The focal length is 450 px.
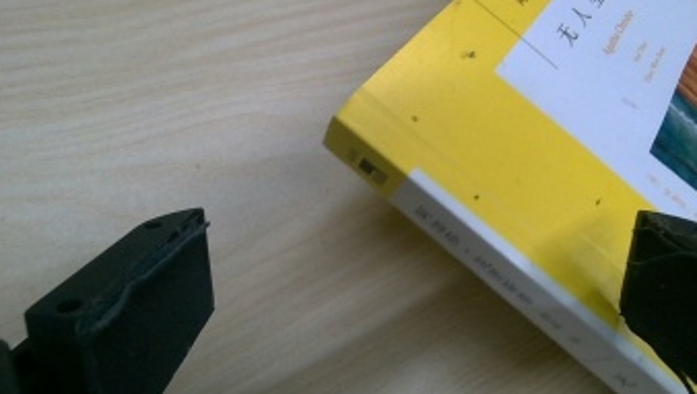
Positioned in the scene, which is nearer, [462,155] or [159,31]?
[462,155]

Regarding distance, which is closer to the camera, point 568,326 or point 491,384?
point 568,326

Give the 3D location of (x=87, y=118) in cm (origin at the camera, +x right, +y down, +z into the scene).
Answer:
(-7.5, -2.3, 13.4)

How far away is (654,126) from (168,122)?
0.472ft

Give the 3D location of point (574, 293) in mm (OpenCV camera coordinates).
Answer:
(48, 20, 91)

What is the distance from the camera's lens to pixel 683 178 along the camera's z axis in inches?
4.71

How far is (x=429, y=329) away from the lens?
136 mm

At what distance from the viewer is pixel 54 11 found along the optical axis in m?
0.145

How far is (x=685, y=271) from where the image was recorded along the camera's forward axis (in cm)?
6.9

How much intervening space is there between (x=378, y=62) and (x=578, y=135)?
0.084 meters

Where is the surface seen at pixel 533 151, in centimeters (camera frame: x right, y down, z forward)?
(4.4, -1.1, 10.5)

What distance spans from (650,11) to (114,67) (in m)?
0.175

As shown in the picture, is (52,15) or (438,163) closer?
(438,163)

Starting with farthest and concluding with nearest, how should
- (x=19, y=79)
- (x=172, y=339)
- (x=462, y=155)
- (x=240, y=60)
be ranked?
(x=240, y=60), (x=19, y=79), (x=462, y=155), (x=172, y=339)

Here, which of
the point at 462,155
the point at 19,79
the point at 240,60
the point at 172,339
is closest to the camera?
the point at 172,339

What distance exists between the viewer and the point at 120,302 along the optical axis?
0.065m

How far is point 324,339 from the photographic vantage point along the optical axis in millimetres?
126

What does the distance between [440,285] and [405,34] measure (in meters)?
0.104

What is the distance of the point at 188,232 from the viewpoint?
0.275 feet

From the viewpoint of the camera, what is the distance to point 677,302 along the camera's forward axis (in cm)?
7.1

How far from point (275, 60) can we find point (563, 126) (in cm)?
9.9

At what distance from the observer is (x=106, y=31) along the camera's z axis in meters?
0.147

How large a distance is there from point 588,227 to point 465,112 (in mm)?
39
